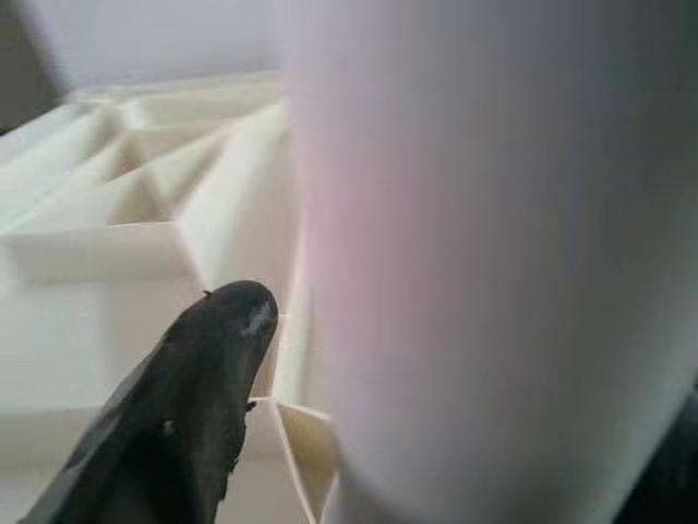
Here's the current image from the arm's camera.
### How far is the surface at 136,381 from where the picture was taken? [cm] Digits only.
6

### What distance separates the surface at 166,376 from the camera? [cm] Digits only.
6

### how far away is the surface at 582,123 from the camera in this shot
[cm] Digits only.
5

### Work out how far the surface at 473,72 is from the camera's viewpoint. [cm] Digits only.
5

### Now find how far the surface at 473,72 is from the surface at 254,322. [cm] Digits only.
6

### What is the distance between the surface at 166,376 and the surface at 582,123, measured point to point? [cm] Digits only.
6

